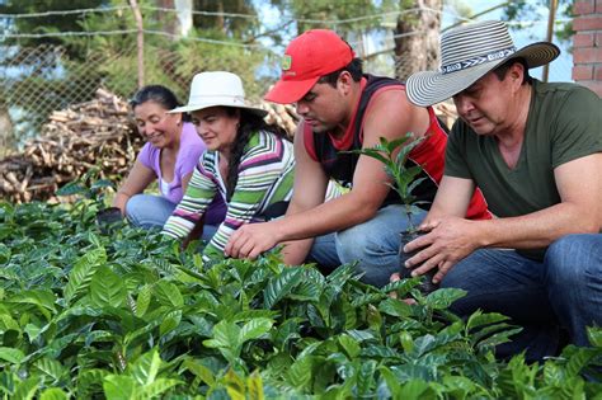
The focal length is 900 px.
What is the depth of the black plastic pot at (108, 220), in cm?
386.9
